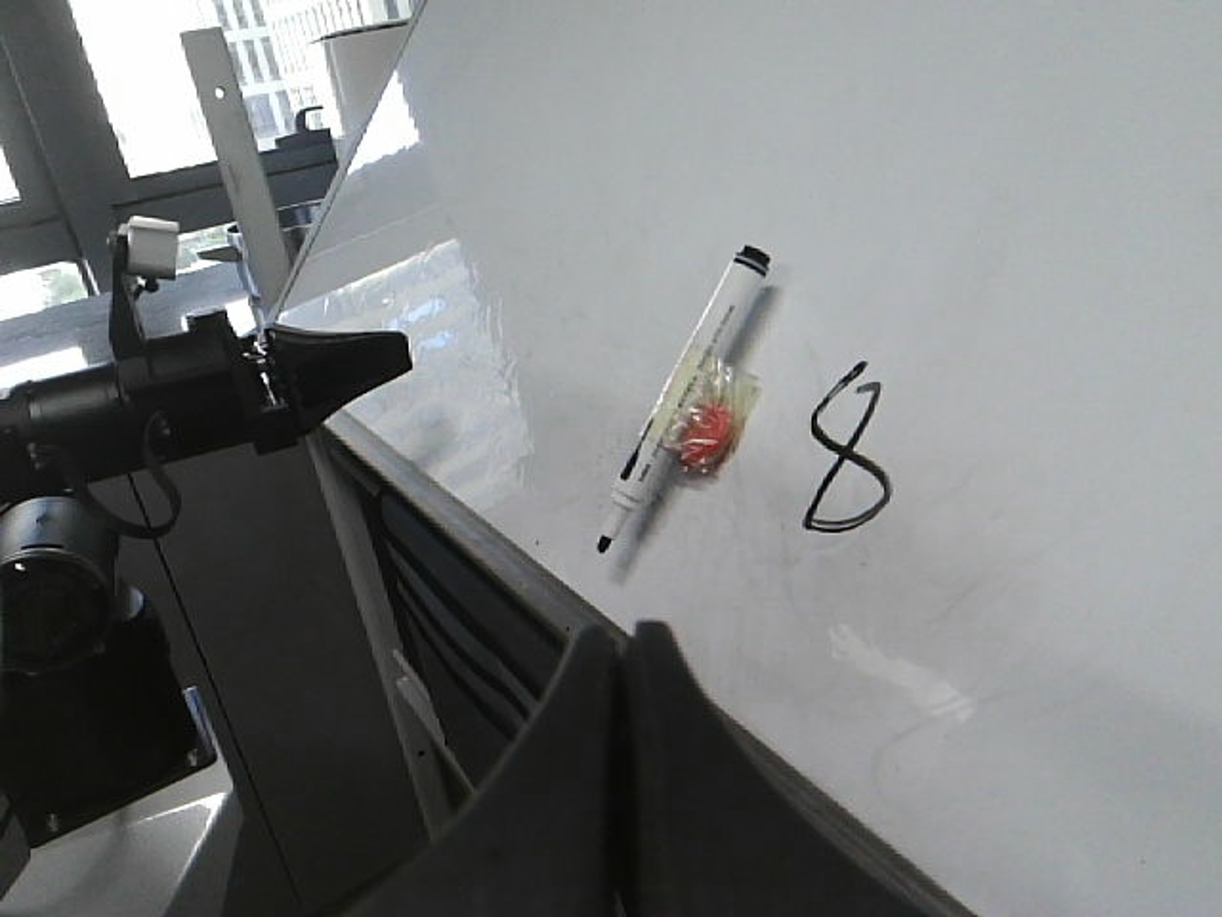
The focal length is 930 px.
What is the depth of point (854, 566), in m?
0.31
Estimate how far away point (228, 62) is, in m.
0.92
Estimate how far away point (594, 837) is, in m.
0.07
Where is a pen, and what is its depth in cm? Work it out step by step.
Pixel: (718, 325)
Opposite edges: (600, 553), (757, 251)
Size in pixels = sqrt((757 - 600)^2 + (553 - 251)^2) = 340 px
Real size: about 14.9 cm
Depth = focal length * real size / size in pixels = 930 * 14.9 / 340 = 40.8 cm
